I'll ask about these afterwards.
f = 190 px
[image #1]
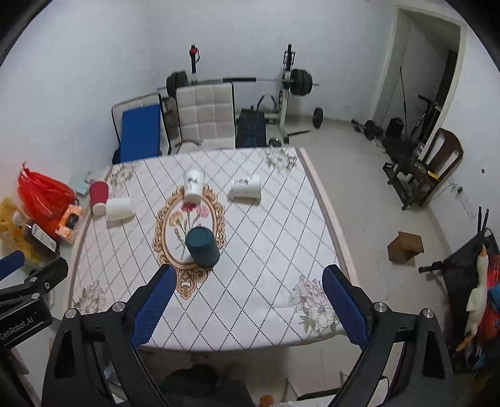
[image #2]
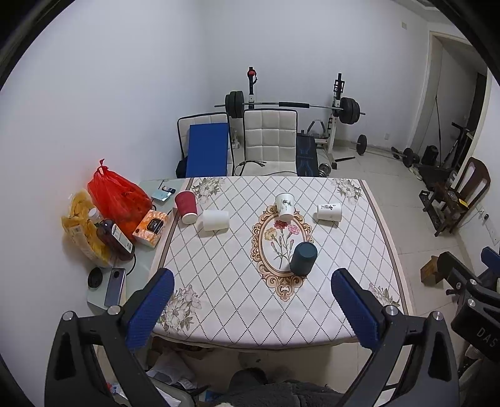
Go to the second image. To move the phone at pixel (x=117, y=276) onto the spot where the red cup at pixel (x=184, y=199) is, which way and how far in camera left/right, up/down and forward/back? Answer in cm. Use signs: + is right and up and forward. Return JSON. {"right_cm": 24.2, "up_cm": 28.3, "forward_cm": 14.5}
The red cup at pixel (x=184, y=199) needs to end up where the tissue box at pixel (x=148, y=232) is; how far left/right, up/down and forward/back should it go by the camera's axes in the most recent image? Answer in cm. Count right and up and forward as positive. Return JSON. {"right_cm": -12.3, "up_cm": -12.1, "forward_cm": -7.0}
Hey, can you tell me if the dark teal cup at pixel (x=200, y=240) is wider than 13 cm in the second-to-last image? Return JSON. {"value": false}
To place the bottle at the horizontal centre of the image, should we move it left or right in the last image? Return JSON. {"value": "right"}
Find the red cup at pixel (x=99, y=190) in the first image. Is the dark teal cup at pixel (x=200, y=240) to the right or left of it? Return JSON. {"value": "right"}
